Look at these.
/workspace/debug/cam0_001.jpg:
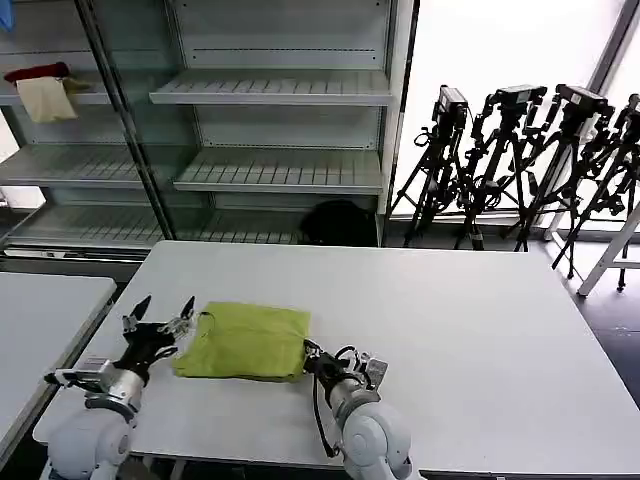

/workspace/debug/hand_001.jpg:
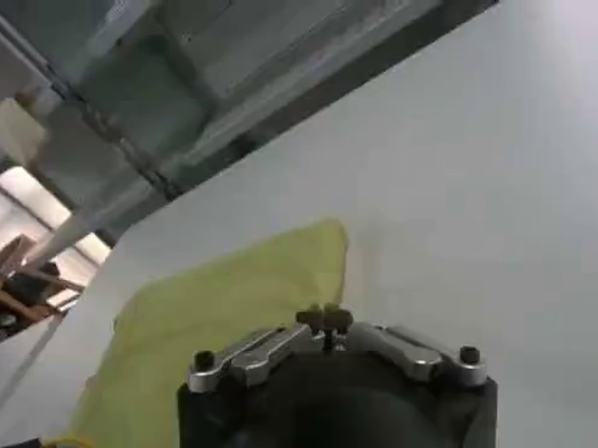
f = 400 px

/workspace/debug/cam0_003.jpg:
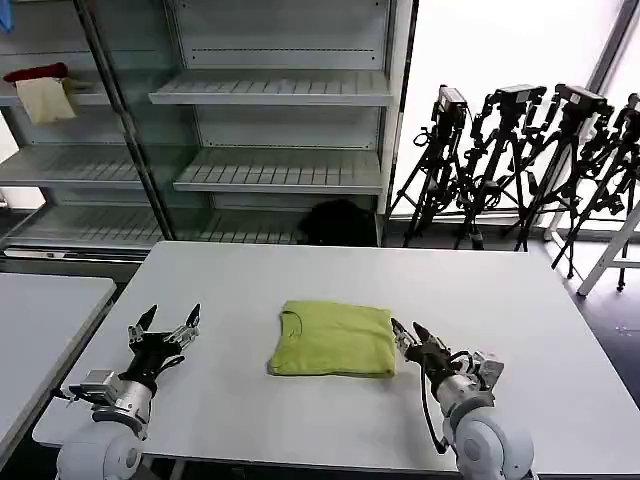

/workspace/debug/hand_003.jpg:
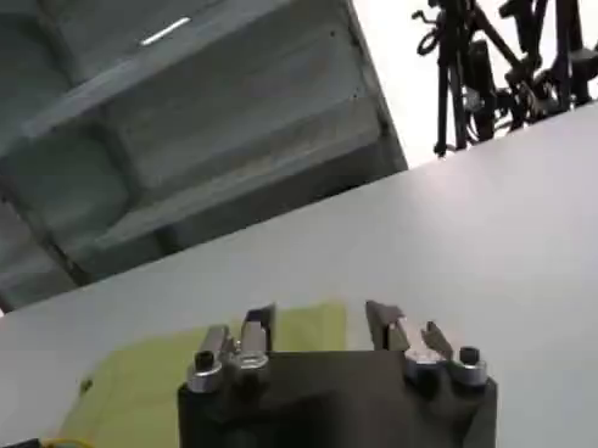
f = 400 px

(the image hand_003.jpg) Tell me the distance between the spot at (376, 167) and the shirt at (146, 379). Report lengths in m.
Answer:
The distance is about 1.116 m.
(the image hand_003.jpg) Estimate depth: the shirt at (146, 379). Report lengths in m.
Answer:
The shirt at (146, 379) sits about 0.361 m away.
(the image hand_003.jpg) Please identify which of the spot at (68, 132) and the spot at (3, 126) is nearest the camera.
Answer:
That's the spot at (3, 126).
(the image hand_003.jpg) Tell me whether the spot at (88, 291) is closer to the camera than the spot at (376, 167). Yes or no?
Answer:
Yes.
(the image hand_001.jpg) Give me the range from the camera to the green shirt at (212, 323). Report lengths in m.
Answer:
Somewhere near 0.325 m.
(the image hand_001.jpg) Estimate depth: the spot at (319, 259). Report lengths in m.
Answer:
0.295 m or so.
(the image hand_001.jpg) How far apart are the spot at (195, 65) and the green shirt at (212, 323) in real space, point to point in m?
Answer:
About 1.252 m, straight-line.
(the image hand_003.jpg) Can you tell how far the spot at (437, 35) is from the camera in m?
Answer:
1.043 m.
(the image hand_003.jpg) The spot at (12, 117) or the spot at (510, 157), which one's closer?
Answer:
The spot at (510, 157) is closer to the camera.
